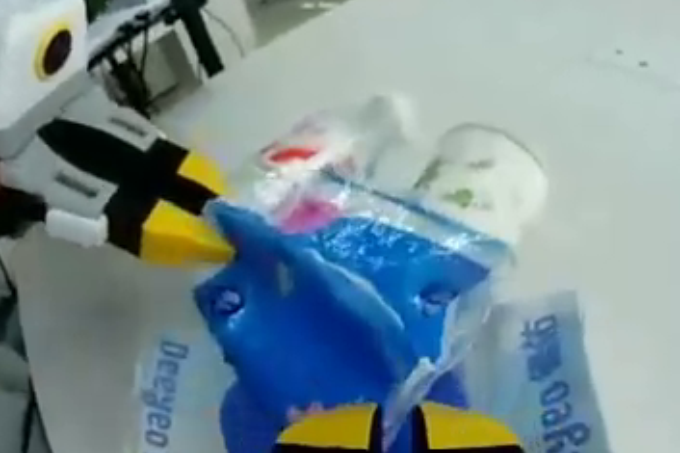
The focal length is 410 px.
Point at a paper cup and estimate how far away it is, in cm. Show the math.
Location: (484, 180)
Edges: (436, 155), (541, 208)
Span in the image = √((541 - 436)² + (208 - 155)²) = 118 px
Physical span ≈ 5.9 cm
Depth = focal length · physical span / span in the image = 410 · 5.9 / 118 = 20.5 cm
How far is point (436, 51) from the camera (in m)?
0.430
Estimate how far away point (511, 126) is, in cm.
30.8
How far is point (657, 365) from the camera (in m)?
0.160
